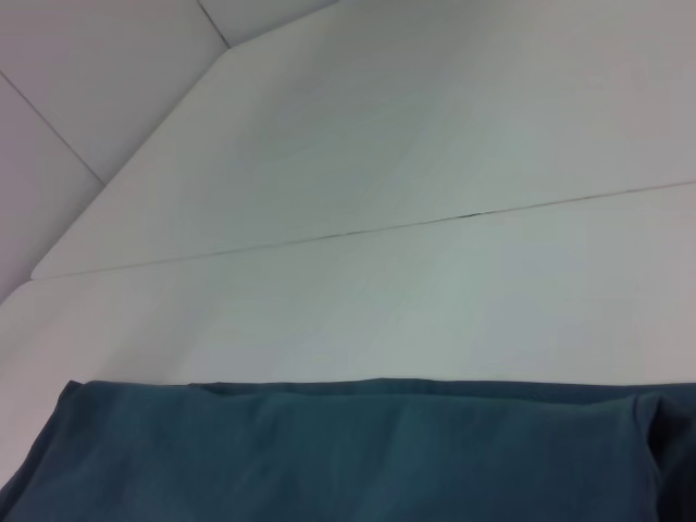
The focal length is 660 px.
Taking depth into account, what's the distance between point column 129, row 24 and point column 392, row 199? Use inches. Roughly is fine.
30 in
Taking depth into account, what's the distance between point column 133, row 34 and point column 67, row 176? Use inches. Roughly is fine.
11 in
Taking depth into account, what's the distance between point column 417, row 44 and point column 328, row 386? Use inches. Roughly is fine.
20 in
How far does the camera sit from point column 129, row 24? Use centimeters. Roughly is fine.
112 cm
